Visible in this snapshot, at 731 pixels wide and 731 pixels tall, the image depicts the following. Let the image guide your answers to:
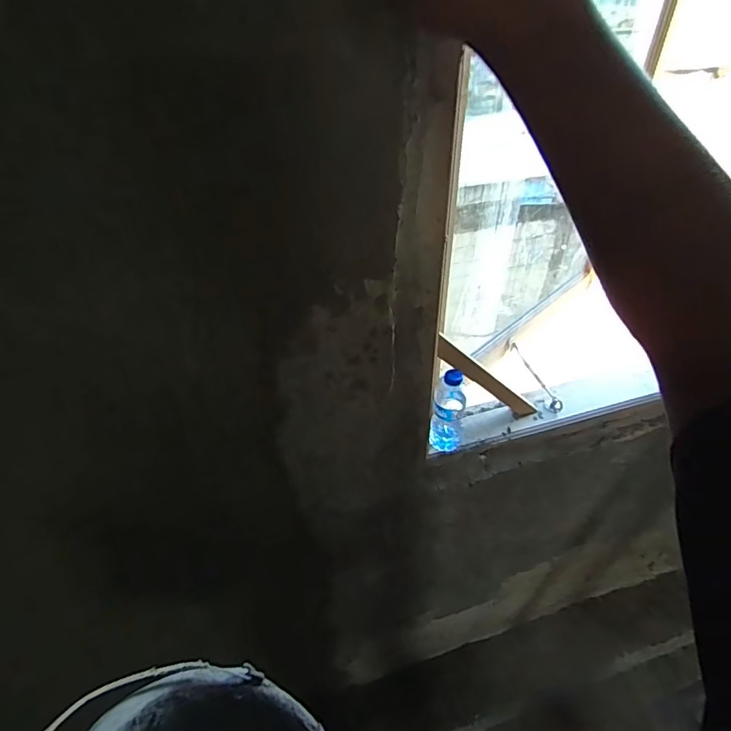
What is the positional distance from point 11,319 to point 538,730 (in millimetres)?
1659

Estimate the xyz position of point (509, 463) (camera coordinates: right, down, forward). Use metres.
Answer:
(0.281, 0.192, 0.892)

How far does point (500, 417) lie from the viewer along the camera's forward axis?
35.20 inches

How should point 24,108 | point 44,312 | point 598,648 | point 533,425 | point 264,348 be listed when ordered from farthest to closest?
point 598,648 → point 533,425 → point 264,348 → point 44,312 → point 24,108

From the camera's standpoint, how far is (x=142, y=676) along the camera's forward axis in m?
0.49

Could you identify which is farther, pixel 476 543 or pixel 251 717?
pixel 476 543

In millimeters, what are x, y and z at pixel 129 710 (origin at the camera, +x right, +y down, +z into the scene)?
(-248, 362, 476)

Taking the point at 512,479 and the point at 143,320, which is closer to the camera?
the point at 143,320

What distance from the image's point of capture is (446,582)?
110.2 cm

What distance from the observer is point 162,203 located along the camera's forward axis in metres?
0.43

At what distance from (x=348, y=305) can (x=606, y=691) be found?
153.9 cm

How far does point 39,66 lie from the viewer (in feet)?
1.15

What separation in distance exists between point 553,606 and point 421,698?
0.48m

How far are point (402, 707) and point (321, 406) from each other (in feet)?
3.73

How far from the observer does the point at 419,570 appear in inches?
41.35

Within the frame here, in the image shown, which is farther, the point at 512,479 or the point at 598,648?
the point at 598,648

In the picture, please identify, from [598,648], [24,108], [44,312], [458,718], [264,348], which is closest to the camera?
[24,108]

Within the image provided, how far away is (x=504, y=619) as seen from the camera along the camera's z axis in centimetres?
139.3

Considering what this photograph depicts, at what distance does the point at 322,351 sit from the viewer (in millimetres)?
593

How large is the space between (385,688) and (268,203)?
140.1cm

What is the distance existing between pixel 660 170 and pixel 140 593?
36.72 inches

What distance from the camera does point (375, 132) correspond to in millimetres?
447

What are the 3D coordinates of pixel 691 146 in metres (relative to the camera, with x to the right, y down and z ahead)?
(0.182, -0.123, 0.257)
